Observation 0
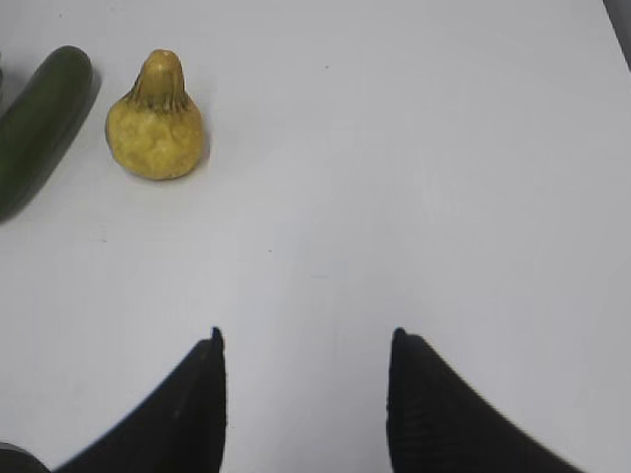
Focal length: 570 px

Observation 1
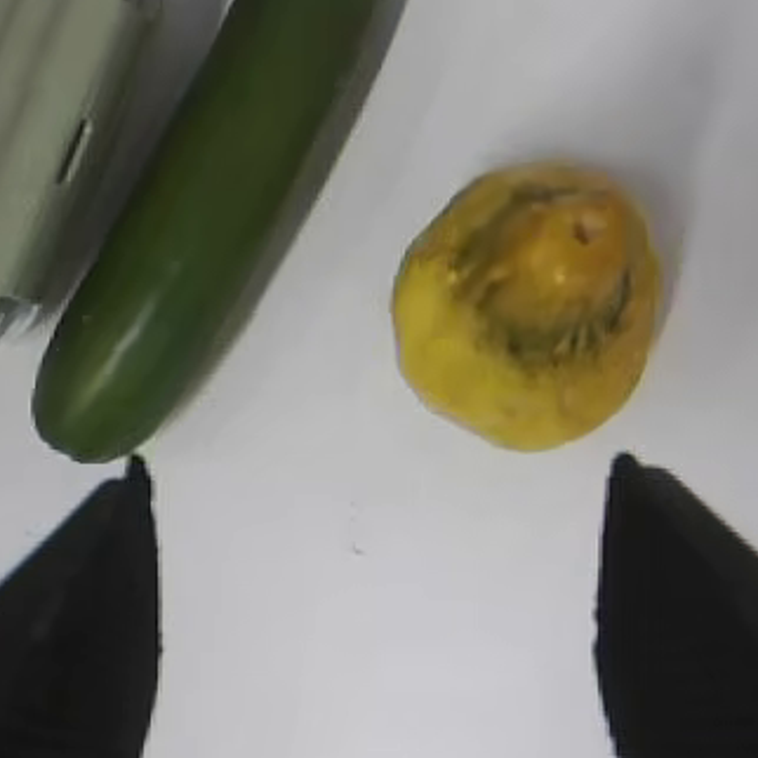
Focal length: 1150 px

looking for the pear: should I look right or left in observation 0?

left

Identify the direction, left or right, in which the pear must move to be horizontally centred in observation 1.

left

